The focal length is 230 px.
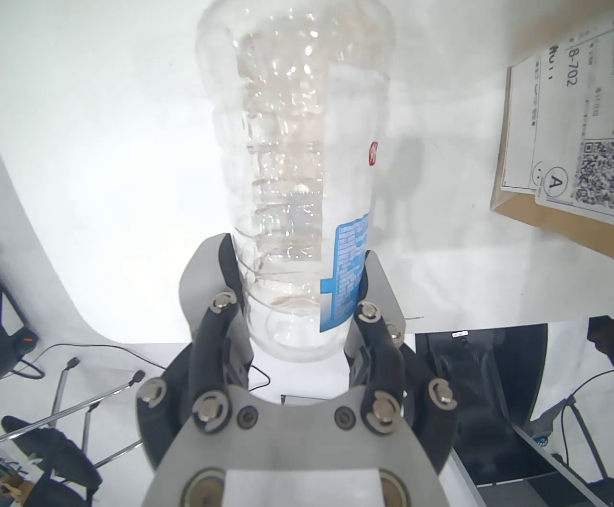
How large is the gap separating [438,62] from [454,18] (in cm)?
2.6

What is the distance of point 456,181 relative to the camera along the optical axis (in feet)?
0.515

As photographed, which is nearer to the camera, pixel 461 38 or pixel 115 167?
pixel 461 38

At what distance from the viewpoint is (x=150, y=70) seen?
0.498 feet

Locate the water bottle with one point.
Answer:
[292, 144]

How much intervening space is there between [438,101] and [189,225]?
0.671ft

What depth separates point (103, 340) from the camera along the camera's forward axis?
3.880 ft

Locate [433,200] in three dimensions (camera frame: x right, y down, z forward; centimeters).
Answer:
(9.8, -4.0, 16.4)

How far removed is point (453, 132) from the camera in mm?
145

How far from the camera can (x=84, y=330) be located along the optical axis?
3.848 ft

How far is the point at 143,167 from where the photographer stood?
180 mm

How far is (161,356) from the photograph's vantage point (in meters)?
1.171

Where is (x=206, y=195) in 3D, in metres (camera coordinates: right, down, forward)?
(-0.074, -0.048, 0.183)

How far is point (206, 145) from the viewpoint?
16.7cm

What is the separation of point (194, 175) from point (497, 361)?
848 millimetres

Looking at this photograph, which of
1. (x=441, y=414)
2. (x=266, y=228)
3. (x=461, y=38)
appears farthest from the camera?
(x=461, y=38)

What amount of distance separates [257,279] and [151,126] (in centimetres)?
15.7

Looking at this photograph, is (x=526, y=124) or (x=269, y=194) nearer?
(x=269, y=194)
